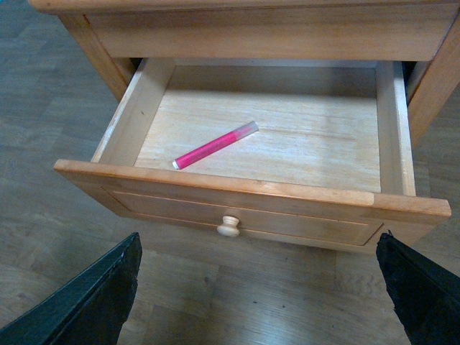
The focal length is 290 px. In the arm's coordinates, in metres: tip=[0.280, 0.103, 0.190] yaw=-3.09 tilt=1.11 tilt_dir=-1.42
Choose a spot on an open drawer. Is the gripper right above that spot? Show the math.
Open drawer: pixel (251, 193)
Going straight down, the gripper lands at: (282, 339)
Offset right in the image ~ -0.011 m
Offset up in the image ~ 0.089 m
Image right, in the arm's axes = (cos(yaw), sin(yaw)) = (cos(-3.09), sin(-3.09)) = (-0.999, -0.052)
Image up, in the arm's axes = (-sin(yaw), cos(yaw)) = (0.052, -0.999)
Move = offset right * image right + offset up * image up = -0.011 * (-0.999, -0.052) + 0.089 * (0.052, -0.999) = (0.016, -0.088) m
New position = tip + move = (0.280, 0.103) + (0.016, -0.088) = (0.296, 0.015) m
Length of the move = sqrt(0.016**2 + (-0.088)**2) = 0.089 m
Lined up (within 0.02 m)? 0.089 >= 0.02, so no
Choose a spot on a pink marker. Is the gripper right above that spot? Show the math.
Pink marker: pixel (214, 146)
Going straight down, the gripper lands at: (282, 339)
Offset right in the image ~ -0.069 m
Offset up in the image ~ 0.217 m
Image right, in the arm's axes = (cos(yaw), sin(yaw)) = (cos(-3.09), sin(-3.09)) = (-0.999, -0.052)
Image up, in the arm's axes = (-sin(yaw), cos(yaw)) = (0.052, -0.999)
Move = offset right * image right + offset up * image up = -0.069 * (-0.999, -0.052) + 0.217 * (0.052, -0.999) = (0.080, -0.213) m
New position = tip + move = (0.280, 0.103) + (0.080, -0.213) = (0.360, -0.110) m
Length of the move = sqrt(0.080**2 + (-0.213)**2) = 0.228 m
Lined up (within 0.02 m)? 0.228 >= 0.02, so no
